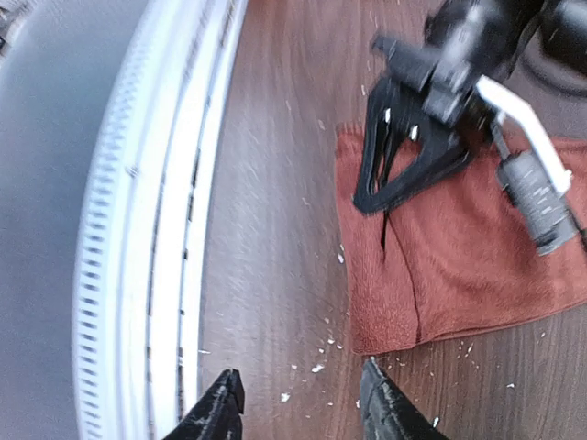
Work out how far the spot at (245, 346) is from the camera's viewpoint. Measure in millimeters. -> 210 millimeters.
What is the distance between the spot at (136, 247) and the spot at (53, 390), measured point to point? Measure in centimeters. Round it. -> 19 centimeters.
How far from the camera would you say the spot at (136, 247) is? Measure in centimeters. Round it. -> 23 centimeters.
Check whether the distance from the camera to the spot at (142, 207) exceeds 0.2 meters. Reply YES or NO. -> YES.
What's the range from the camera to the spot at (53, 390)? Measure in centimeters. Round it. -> 21 centimeters.
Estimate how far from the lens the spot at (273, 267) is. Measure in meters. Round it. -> 0.22 meters.
